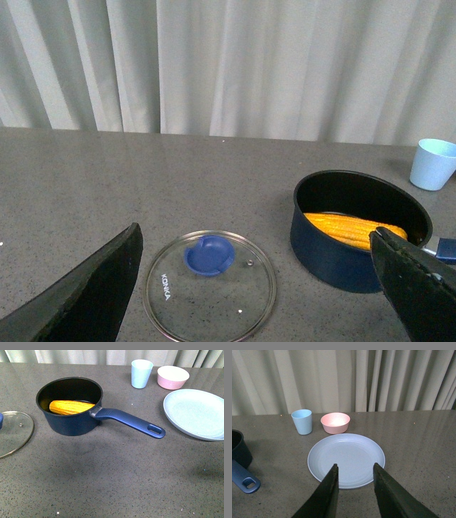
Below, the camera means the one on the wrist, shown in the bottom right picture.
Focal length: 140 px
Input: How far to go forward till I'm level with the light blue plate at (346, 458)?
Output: About 0.263 metres.
